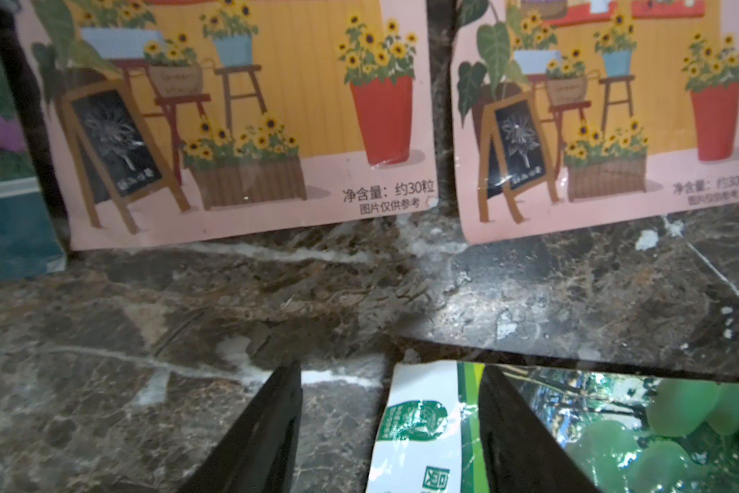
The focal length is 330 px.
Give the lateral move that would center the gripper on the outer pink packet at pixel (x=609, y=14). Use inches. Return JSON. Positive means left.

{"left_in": -3}

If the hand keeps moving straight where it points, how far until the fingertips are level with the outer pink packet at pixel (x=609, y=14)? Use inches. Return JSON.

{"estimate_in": 2}

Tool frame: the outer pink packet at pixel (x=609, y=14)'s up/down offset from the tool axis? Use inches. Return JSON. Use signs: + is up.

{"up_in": 4}

